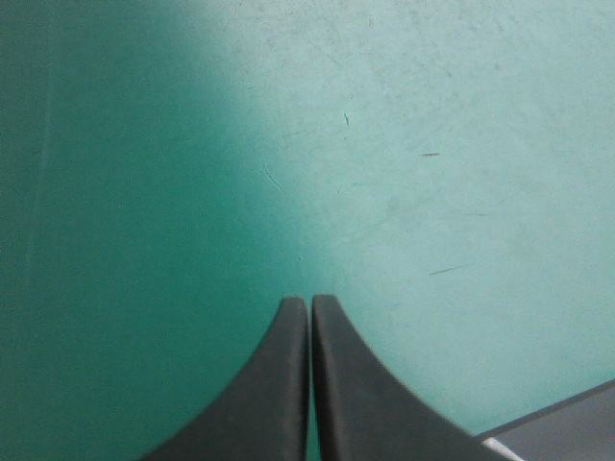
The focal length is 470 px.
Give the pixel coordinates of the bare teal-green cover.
(x=405, y=144)
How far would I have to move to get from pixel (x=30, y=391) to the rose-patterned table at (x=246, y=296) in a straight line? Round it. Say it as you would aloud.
not in frame
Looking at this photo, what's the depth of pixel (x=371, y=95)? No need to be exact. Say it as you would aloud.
two hundred seventy-one millimetres
